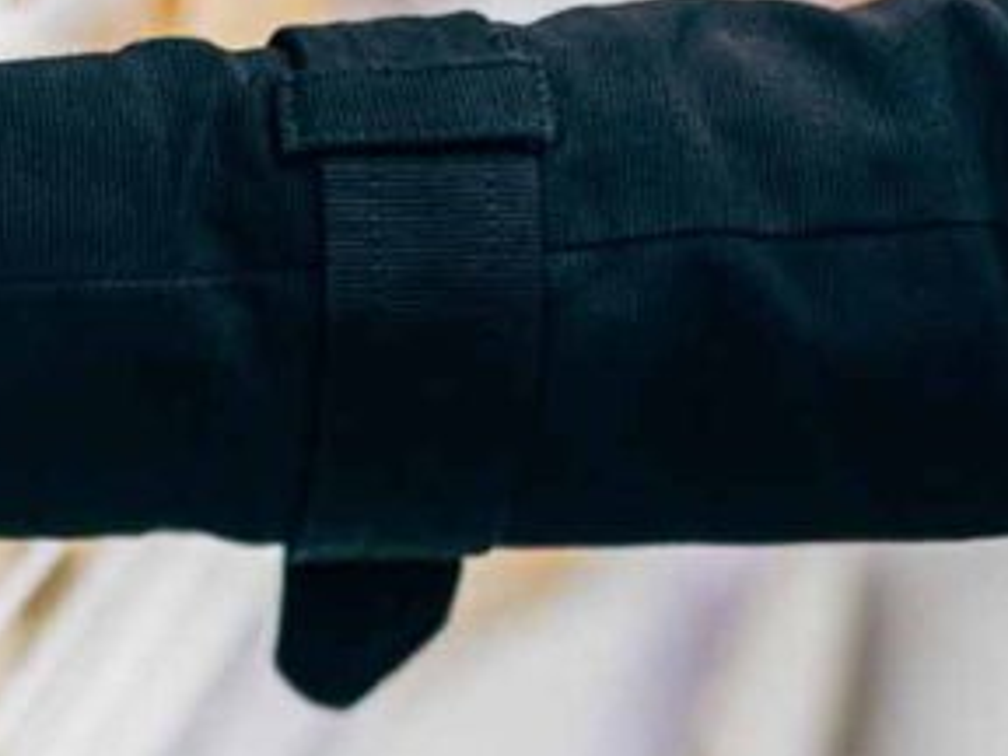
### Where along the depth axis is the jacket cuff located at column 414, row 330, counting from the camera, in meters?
0.955m

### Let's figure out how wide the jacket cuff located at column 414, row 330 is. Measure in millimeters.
53mm

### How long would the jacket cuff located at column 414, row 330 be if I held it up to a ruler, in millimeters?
163mm

